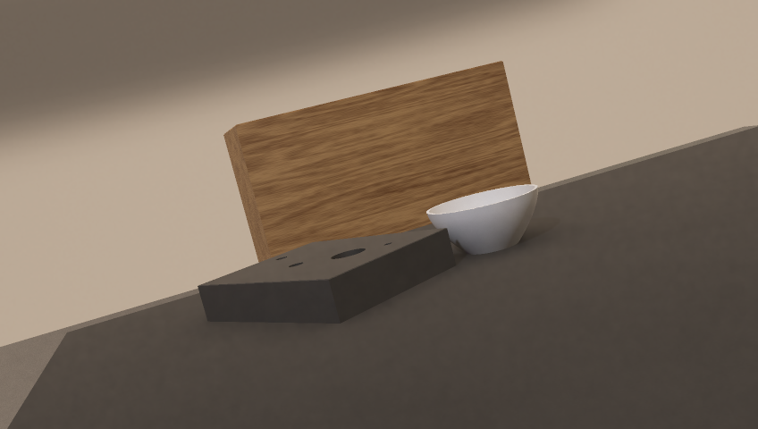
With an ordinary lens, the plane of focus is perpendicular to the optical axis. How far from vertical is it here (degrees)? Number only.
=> 6
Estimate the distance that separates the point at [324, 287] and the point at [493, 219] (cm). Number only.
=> 14
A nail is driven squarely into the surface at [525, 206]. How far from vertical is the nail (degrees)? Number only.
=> 66
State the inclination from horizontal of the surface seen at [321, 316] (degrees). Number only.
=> 90
